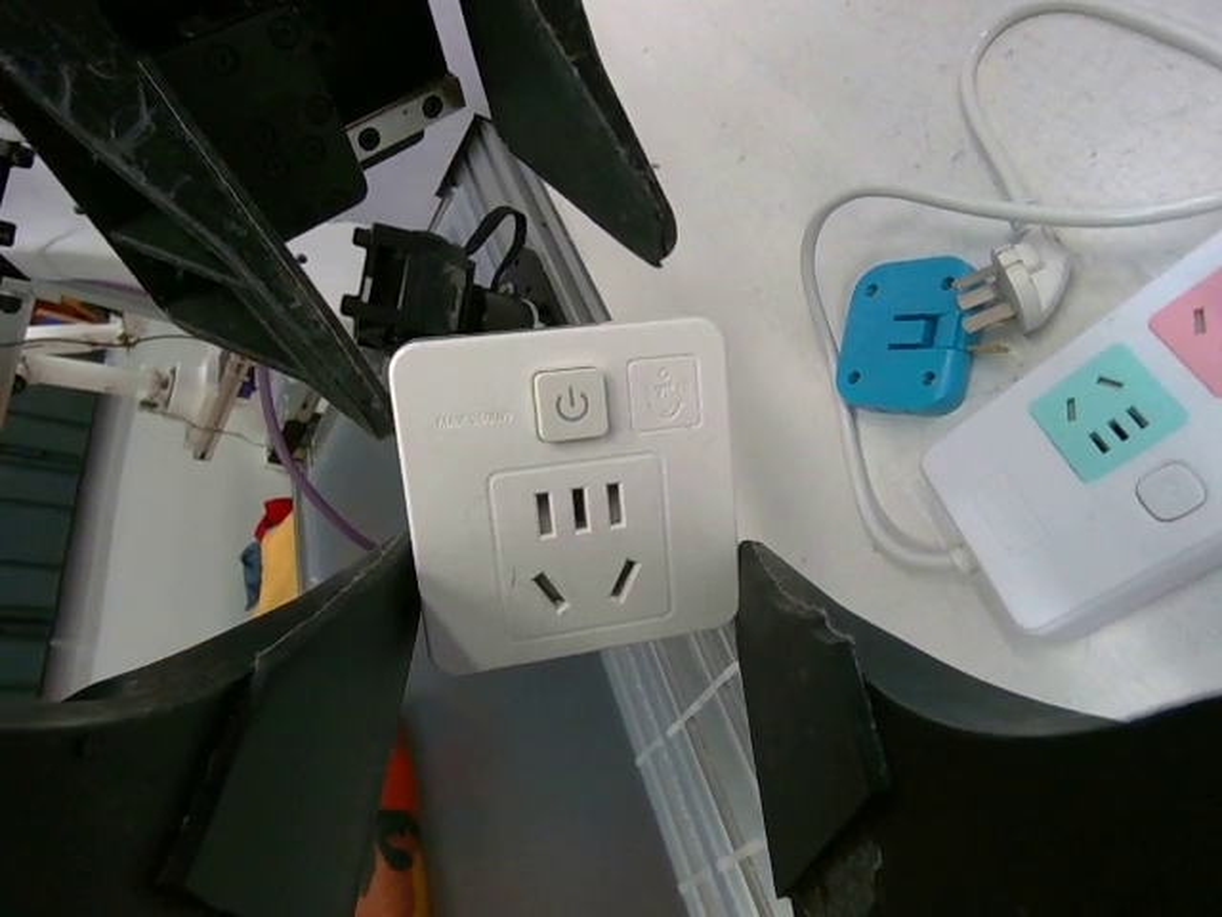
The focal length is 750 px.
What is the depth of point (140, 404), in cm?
139.7
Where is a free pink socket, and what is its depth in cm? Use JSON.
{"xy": [1186, 323], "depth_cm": 22.2}
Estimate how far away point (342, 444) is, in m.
0.95
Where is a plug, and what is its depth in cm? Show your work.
Location: (1024, 281)
Edges: (991, 257), (1043, 323)
Size in the image = sqrt((1043 - 991)**2 + (323 - 257)**2) = 84 px
Actual size ~ 3.1 cm
Distance from the camera = focal length * actual size / size in the image = 750 * 3.1 / 84 = 27.7 cm
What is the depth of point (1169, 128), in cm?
26.3
